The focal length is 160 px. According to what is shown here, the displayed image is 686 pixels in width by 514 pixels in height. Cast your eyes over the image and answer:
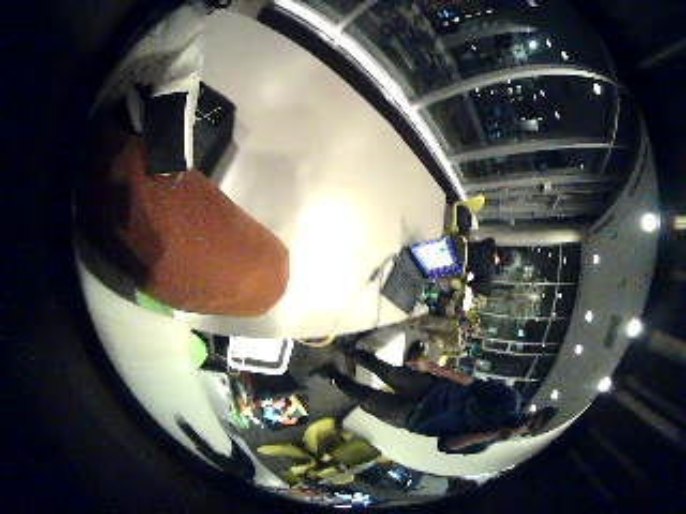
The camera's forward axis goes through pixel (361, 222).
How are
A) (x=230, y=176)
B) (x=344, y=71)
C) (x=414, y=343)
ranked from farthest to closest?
(x=414, y=343) → (x=344, y=71) → (x=230, y=176)

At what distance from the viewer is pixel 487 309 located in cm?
380.8

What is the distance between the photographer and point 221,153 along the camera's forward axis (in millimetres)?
276

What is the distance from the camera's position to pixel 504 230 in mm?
3465

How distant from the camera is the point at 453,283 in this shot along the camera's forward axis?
2814mm

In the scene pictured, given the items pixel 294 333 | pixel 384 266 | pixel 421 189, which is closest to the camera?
pixel 294 333

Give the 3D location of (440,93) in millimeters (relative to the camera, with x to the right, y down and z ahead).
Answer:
(894, -1420, 1466)

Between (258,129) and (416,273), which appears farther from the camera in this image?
(416,273)

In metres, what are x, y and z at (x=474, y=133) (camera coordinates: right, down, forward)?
(2.788, -2.035, 3.244)

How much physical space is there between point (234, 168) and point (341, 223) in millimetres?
353

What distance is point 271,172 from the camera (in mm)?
375

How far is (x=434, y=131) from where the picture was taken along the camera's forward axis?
2139 millimetres

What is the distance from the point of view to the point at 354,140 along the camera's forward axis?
577 millimetres

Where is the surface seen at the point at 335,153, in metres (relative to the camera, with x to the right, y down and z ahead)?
(-0.095, -0.208, 0.517)

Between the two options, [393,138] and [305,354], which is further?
[305,354]

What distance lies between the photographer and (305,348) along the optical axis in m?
0.996

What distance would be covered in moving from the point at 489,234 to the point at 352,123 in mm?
4810

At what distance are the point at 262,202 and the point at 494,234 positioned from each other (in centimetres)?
505.9

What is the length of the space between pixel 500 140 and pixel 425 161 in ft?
4.560

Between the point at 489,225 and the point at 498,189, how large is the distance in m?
1.501

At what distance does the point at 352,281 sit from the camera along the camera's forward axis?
0.549 meters

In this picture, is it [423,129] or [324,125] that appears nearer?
[324,125]

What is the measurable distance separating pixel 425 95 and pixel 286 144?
6.529ft
